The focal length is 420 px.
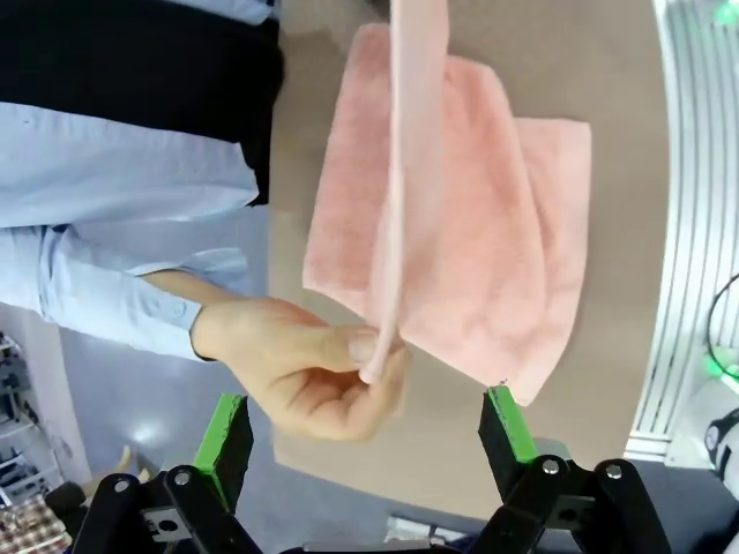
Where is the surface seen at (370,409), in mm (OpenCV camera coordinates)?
(1, 70, 225)

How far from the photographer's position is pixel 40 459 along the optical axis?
322.8 centimetres

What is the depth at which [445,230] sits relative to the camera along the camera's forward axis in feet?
1.83

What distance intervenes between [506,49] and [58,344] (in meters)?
3.46

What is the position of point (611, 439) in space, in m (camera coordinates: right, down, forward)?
(0.352, 0.225, 0.506)

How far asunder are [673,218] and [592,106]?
26.2 cm

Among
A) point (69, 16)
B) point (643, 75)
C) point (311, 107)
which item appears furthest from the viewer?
point (311, 107)

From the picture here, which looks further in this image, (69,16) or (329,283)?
(329,283)

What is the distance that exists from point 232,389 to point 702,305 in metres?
1.91

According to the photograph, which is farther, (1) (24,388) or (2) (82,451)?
(1) (24,388)

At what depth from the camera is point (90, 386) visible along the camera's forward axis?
2508mm

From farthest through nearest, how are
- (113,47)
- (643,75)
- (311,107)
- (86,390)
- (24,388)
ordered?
(24,388) → (86,390) → (311,107) → (643,75) → (113,47)

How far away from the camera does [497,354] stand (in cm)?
55.6

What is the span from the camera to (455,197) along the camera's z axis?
0.55m

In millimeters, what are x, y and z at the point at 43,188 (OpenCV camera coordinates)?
(-355, -104, 352)

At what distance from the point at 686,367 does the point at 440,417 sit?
45.2 centimetres

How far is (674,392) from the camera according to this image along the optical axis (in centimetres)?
58.6

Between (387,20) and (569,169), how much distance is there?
0.34 m

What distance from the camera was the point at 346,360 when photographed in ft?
0.71

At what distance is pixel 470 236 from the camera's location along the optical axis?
1.796 feet

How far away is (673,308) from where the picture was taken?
1.880 feet

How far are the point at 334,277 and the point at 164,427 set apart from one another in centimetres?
215.2

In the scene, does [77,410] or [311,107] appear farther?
[77,410]
